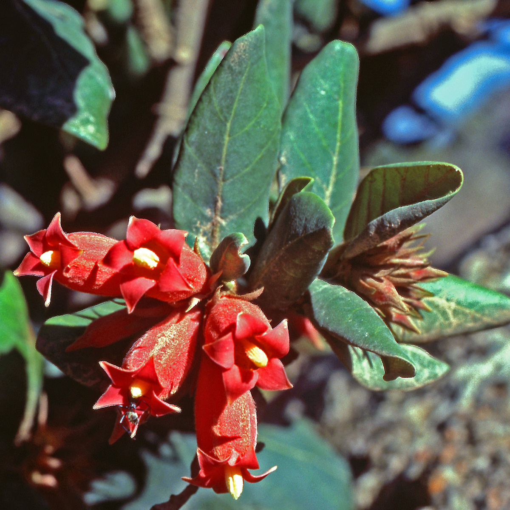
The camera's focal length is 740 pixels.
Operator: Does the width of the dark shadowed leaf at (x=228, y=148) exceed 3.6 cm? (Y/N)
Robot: N
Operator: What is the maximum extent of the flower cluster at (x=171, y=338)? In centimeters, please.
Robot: 6.6 cm
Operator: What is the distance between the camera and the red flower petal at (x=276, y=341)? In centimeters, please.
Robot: 13.9 cm
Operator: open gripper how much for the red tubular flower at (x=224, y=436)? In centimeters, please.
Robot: 1.2 cm
